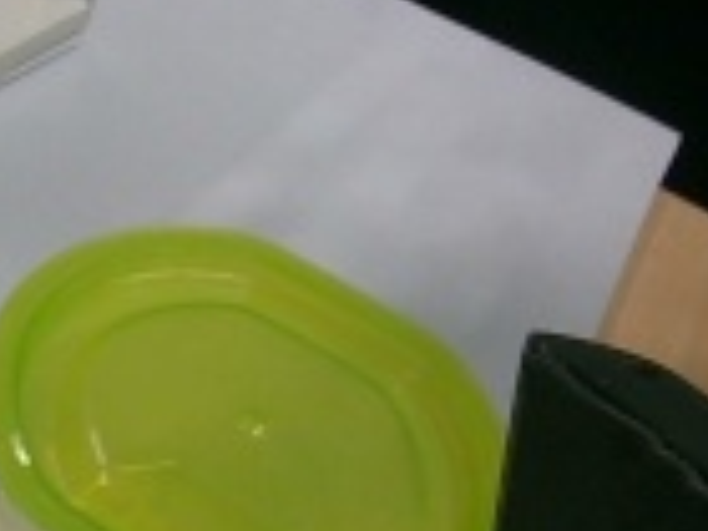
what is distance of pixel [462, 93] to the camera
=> roughly 50.9 centimetres
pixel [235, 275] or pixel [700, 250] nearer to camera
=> pixel [235, 275]
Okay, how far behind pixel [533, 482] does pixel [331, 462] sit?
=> roughly 10.9 centimetres
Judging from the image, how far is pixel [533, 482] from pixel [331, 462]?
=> roughly 11.3 centimetres
